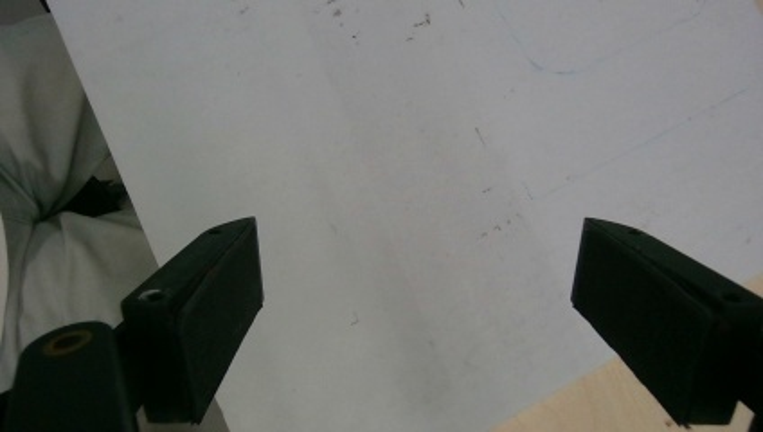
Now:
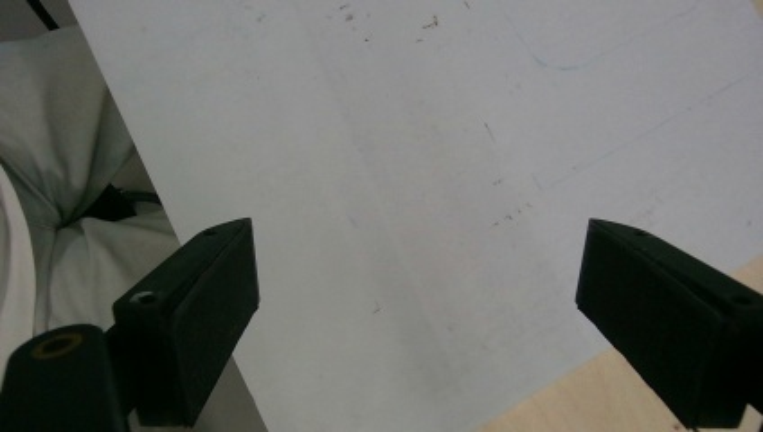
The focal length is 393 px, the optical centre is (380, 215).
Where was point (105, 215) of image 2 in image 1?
[85, 209]
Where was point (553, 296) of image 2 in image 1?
[541, 311]
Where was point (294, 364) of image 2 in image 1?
[266, 376]
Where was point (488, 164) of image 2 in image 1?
[478, 171]
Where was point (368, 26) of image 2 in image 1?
[356, 21]
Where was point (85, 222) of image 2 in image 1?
[64, 216]
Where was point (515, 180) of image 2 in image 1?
[506, 189]
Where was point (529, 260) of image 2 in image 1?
[518, 272]
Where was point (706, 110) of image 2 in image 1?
[708, 120]
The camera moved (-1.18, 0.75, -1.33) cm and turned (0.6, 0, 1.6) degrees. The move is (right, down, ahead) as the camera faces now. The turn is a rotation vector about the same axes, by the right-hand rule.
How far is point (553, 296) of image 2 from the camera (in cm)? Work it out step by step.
In image 1: (541, 311)
Lens distortion: small
Without the rotation = (541, 311) rotated by (-0.6, 0, -1.6) degrees = (544, 311)
Shift in y = 311 - 296 = 15 px
Pixels from centre = 311 - 215 = 96 px
Depth = (focal length · move down - pixels from centre · move ahead) / shift = (393 · 0.75 - 96 · (-1.33)) / 15 = (294.75 - (-127.68)) / 15 = 422.43 / 15 = 28.2 cm
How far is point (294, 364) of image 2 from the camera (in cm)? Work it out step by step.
In image 1: (266, 376)
Lens distortion: small
Without the rotation = (266, 376) rotated by (-0.6, 0, -1.6) degrees = (270, 384)
Shift in x = 270 - 294 = -24 px
Pixels from centre = 270 - 380 = -110 px
Depth = (focal length · move right - pixels from centre · move ahead) / shift = (393 · (-1.18) - (-110) · (-1.33)) / (-24) = (-463.74 - 146.3) / (-24) = -610.04 / (-24) = 25.4 cm
